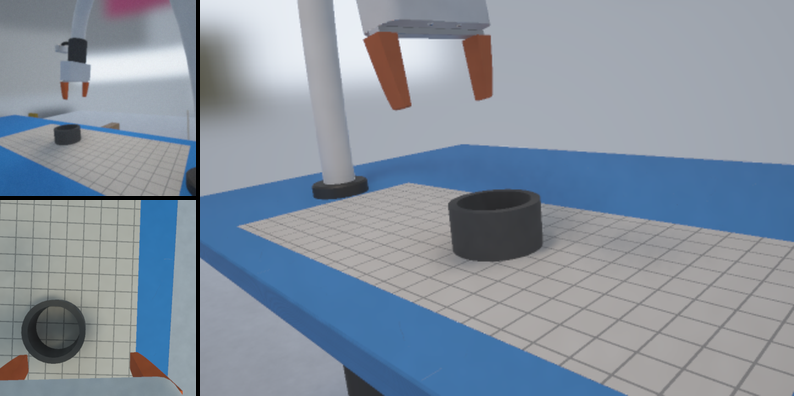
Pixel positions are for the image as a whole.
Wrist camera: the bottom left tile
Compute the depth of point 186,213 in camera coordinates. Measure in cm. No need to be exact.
115 centimeters, roughly.
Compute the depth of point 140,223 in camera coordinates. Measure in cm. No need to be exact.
33 centimeters, roughly.
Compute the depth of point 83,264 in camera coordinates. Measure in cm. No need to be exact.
33 centimeters, roughly.
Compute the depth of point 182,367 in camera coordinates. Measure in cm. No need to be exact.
115 centimeters, roughly.
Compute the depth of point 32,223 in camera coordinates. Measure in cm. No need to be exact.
32 centimeters, roughly.
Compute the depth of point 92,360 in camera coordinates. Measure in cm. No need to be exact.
33 centimeters, roughly.
